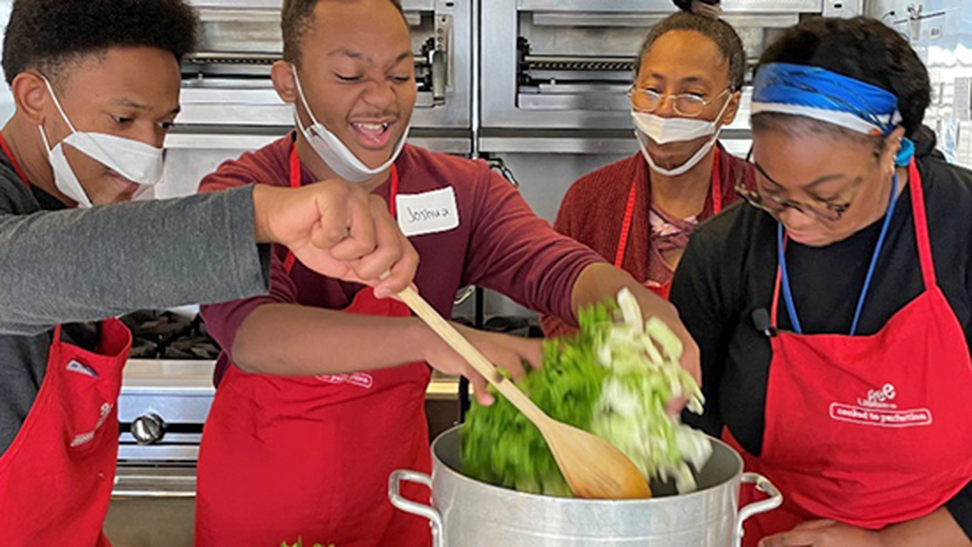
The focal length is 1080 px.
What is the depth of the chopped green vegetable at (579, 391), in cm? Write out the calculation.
Opposite edges: (461, 446), (710, 446)
Real span ≈ 26.5 cm
Span in the image = 710 − 461 = 249 px
Distance from the camera = focal length × real span / span in the image = 1080 × 26.5 / 249 = 114.9 cm
